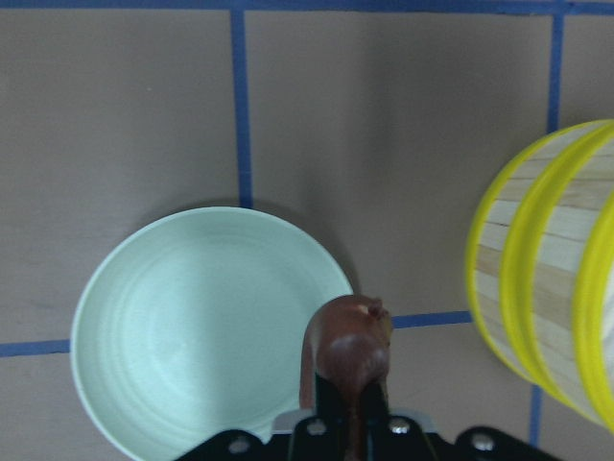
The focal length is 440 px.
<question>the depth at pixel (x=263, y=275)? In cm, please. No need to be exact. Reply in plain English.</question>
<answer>33 centimeters from the camera.</answer>
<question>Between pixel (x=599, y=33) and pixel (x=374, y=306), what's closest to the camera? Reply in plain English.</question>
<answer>It looks like pixel (x=374, y=306) is nearer.</answer>
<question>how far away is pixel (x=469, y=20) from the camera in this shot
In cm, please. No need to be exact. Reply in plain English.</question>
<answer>Maybe 33 centimeters.</answer>
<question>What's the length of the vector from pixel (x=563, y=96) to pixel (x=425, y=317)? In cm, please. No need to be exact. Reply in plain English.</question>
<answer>The distance is about 21 centimeters.</answer>
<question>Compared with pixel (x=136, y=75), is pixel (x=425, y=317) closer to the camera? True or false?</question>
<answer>False.</answer>
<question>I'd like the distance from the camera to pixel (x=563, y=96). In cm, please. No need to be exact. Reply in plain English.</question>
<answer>Roughly 35 centimeters from the viewpoint.</answer>
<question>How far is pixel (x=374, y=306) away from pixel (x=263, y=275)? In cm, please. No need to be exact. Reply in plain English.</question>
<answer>About 18 centimeters, straight-line.</answer>
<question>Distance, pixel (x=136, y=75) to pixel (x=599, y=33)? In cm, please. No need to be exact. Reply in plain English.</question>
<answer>35 centimeters or so.</answer>
